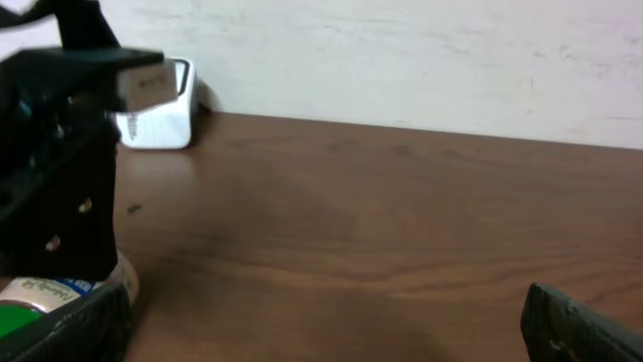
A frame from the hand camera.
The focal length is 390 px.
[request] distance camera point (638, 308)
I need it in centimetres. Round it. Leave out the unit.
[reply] 33
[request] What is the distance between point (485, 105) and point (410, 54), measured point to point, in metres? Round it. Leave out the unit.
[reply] 0.14
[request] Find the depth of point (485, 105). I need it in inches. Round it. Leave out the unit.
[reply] 23
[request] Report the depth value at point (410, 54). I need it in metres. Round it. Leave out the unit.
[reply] 0.55
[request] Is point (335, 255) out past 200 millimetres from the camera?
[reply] yes
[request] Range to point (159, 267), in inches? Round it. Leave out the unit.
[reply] 13
